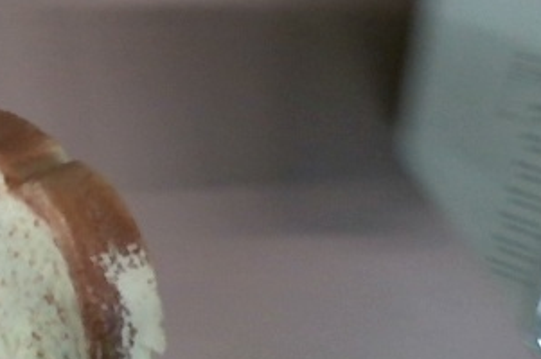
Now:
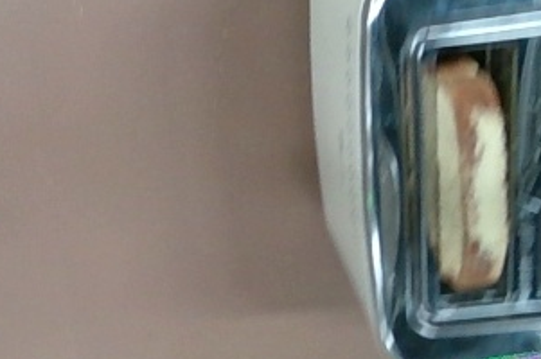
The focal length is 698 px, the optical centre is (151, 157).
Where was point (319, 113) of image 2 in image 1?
[444, 8]
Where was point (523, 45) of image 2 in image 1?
out of view
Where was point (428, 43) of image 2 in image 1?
out of view
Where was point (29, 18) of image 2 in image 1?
out of view
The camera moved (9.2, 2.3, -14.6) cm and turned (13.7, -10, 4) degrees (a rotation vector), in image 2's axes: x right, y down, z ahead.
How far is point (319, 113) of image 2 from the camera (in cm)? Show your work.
Same point in image 1: (444, 8)
Lens distortion: small
With the camera's turn undone = (444, 8) rotated by (-13.7, 10, -4) degrees = (584, 146)
Parallax in x = 584 - 319 = 265 px
Pixels from centre = 584 - 151 = 433 px
Depth = (focal length * move right - pixels from centre * move ahead) / parallax = (698 * 9.2 - 433 * (-14.6)) / 265 = (6421.6 - (-6321.8)) / 265 = 12743.4 / 265 = 48.1 cm
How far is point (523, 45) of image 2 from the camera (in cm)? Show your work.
Same point in image 1: out of view, so can't triangulate
Depth: about 32.0 cm
